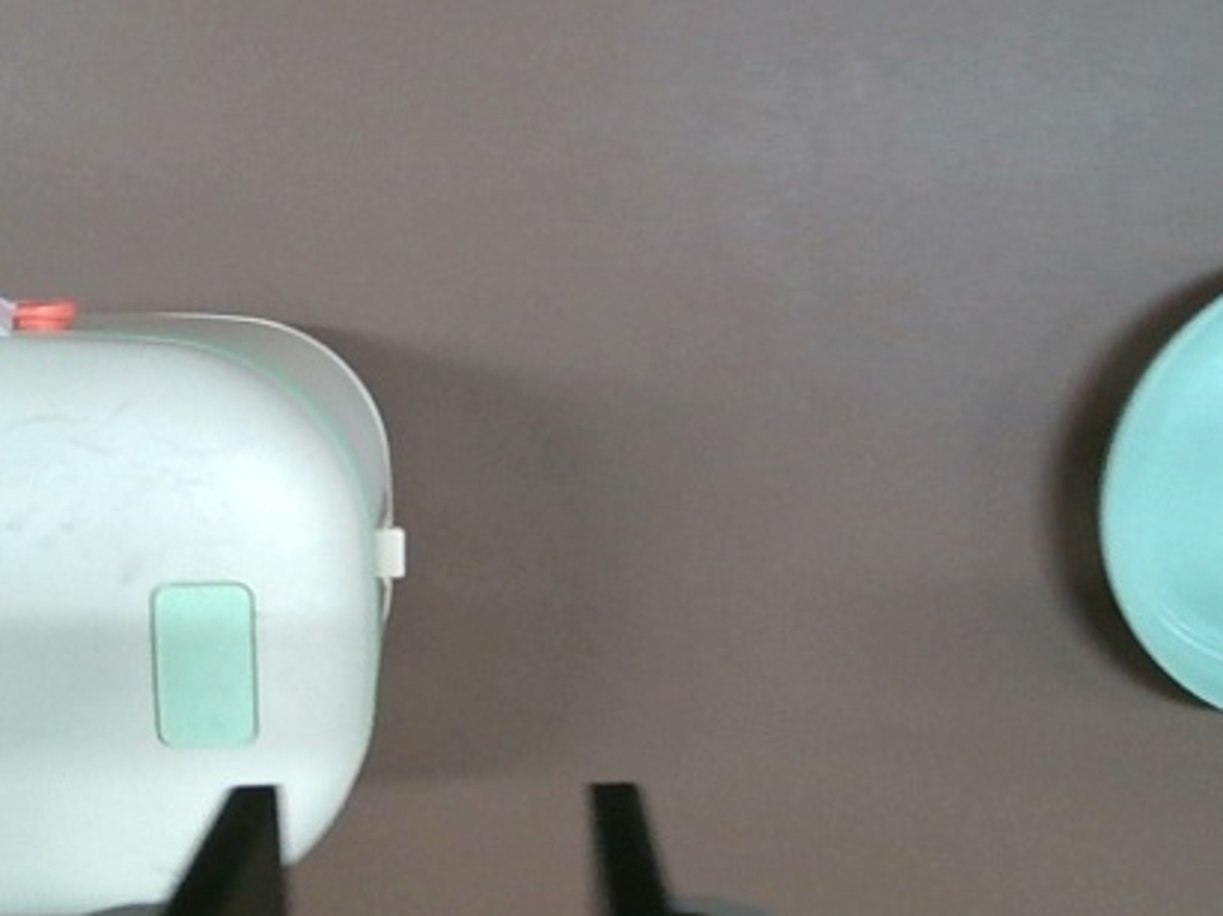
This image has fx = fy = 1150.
### For grasp planning: is the width of the pale green button less than 5.7 centimetres? Return a boolean.
true

### To get the pale green button to the horizontal middle of the wrist-camera image, which way does it need to be moved sideways?
right

